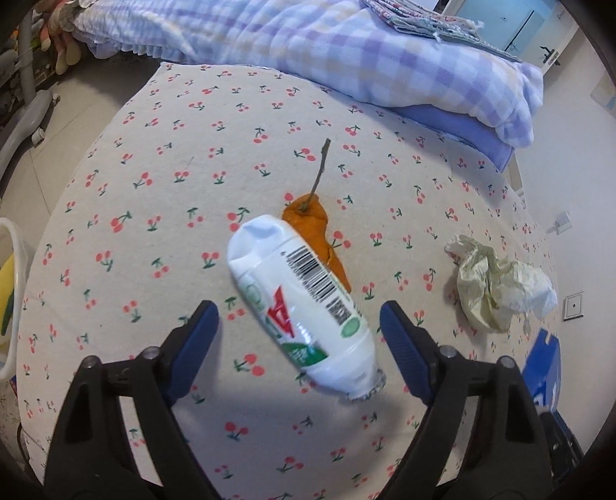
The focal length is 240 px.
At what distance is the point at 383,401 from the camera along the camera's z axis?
0.411 ft

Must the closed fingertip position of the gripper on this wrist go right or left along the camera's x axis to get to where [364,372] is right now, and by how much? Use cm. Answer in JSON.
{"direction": "right", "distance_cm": 3.3}

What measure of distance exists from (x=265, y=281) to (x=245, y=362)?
5.2cm

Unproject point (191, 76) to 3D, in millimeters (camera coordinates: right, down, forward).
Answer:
(-125, -193, 206)

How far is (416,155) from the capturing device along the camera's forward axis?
0.708 ft

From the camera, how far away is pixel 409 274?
0.163 m

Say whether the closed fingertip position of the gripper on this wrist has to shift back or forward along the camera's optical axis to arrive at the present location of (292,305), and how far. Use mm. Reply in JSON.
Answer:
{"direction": "back", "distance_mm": 20}

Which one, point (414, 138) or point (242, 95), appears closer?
point (242, 95)

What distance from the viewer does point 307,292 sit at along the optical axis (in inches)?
4.38

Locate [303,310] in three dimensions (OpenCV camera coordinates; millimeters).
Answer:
(2, 33, 109)

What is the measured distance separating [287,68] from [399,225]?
225 millimetres

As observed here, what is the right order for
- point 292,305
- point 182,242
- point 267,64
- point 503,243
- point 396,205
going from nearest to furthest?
point 292,305 < point 182,242 < point 396,205 < point 503,243 < point 267,64

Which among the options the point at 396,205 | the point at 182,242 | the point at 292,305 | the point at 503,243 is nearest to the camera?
the point at 292,305

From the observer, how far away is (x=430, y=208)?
0.633 ft

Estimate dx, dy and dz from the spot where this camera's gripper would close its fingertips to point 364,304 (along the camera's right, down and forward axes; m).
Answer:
(0.043, 0.006, 0.017)

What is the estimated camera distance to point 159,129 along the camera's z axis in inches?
6.63

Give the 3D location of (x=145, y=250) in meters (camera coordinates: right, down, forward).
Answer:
(-0.098, 0.005, 0.130)

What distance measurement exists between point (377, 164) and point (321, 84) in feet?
0.410

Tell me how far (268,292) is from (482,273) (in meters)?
0.154

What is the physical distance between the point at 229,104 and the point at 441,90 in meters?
0.207

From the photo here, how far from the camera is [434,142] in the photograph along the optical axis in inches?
9.04

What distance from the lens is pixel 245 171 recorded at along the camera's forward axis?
16.5 cm

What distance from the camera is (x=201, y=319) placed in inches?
3.65

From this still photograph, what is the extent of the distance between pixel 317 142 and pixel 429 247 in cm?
13.0

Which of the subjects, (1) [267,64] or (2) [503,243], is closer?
(2) [503,243]

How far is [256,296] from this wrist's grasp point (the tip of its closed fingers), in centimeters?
2.6

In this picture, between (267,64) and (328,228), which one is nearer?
(328,228)
